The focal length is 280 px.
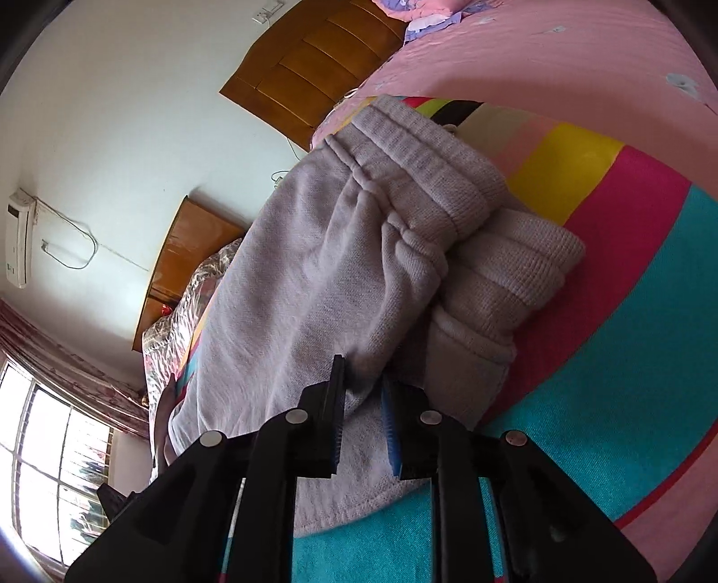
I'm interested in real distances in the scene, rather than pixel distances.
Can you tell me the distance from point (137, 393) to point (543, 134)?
9.714ft

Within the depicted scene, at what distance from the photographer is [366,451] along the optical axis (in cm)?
11.2

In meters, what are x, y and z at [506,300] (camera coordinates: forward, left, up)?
(0.092, -0.053, -0.001)

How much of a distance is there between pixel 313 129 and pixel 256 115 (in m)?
0.318

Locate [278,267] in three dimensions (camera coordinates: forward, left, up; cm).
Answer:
(17.5, 5.4, 2.1)

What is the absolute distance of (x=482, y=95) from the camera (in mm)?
329

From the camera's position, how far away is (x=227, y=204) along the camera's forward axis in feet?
4.839

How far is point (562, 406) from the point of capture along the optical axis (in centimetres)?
7.2

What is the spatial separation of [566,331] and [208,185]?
175.7cm

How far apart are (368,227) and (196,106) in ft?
5.446

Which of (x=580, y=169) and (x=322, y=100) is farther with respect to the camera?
(x=322, y=100)

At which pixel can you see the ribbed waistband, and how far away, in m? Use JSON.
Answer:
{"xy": [431, 180], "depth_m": 0.117}

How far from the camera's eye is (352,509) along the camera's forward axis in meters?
0.106

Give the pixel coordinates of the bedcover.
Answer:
(628, 337)

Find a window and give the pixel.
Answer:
(45,449)

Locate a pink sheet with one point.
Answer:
(539, 58)

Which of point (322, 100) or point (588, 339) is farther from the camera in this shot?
point (322, 100)

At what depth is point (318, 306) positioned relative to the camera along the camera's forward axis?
13.3 centimetres

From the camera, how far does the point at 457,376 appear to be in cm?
9.6

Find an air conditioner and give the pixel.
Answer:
(18, 238)

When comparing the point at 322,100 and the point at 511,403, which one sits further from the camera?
the point at 322,100

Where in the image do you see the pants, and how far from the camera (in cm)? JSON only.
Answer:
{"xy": [292, 269], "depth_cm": 16.9}

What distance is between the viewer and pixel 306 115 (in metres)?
1.147
